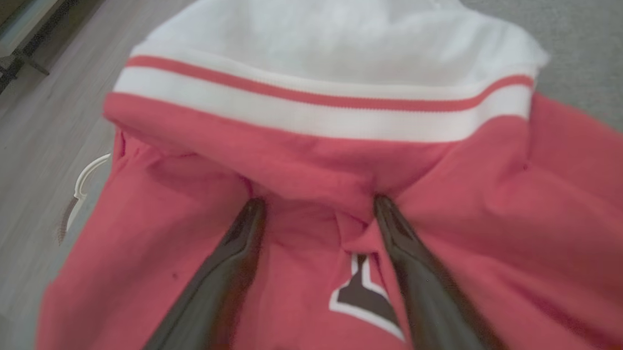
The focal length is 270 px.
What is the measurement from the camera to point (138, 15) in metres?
1.130

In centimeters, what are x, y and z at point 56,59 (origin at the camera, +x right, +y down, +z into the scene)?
(-118.1, -53.8, 124.1)

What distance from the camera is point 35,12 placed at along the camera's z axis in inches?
43.69

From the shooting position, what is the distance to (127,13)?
118.2 cm

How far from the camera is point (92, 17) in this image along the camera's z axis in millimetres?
1308

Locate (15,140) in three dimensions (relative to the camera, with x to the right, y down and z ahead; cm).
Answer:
(-117.1, -13.7, 104.7)

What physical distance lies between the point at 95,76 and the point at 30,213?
0.539 m

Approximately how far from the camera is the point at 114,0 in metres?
1.302

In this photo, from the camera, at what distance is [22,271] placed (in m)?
0.722

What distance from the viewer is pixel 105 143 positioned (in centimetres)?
82.9

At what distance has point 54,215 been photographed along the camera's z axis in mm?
774

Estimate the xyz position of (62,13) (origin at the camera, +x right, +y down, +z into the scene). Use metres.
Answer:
(-1.385, -0.903, 1.480)

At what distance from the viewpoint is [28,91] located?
119.8 centimetres
